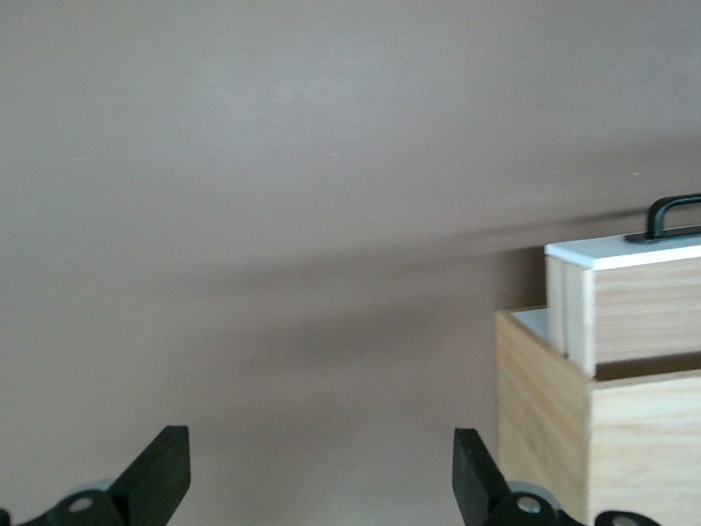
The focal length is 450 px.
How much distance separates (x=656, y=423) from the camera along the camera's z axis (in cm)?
35.4

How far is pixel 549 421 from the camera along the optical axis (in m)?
0.428

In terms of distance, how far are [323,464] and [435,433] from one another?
150 mm

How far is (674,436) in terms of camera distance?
0.359 m

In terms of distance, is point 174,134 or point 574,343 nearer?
point 574,343

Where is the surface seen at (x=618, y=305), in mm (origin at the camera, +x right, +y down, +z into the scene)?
(223, 35, 371)

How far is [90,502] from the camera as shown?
0.104 m

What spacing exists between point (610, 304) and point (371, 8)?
1.199ft

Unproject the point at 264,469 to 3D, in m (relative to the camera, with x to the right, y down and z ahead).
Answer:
(-0.111, 0.268, 0.577)

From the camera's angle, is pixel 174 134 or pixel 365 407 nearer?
pixel 174 134

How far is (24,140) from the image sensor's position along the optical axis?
46.8 cm

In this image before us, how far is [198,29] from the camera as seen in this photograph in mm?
455

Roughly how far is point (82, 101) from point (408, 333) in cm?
43.8

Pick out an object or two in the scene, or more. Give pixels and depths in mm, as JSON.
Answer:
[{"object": "drawer", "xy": [649, 304], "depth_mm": 377}]

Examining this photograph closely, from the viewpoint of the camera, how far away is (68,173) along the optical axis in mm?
478

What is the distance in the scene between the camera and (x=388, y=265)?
1.727 ft

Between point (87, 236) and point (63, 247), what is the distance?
3.0 cm
